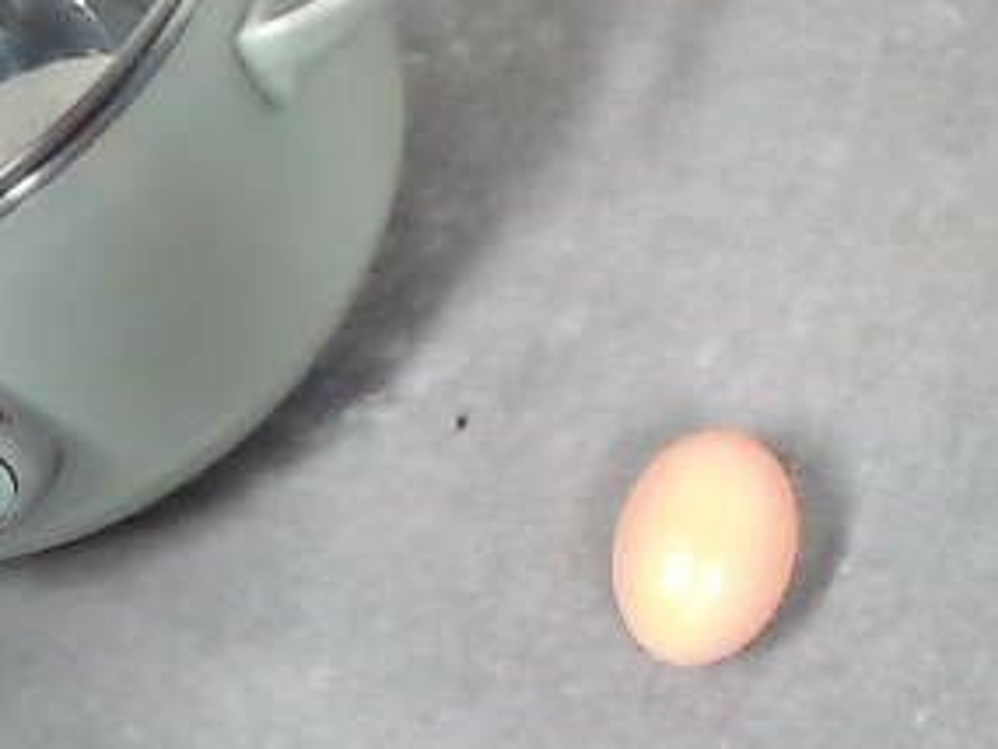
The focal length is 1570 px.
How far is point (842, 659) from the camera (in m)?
0.38
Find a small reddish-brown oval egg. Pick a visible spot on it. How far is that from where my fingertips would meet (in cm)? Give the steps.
Where the fingertips would meet: pixel (524, 740), depth ≈ 13.4 cm
Small reddish-brown oval egg: pixel (705, 551), depth ≈ 36.4 cm
Forward = object depth - fingertip depth = 36.4 - 13.4 = 23.0 cm
Right of the fingertips ≈ 4.2 cm
Down from the fingertips ≈ 0.1 cm
Distance = √(forward² + right² + down²) = √(23.0² + 4.2² + 0.1²) = 23.4 cm
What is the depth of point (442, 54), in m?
0.49
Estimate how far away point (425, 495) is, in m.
0.43
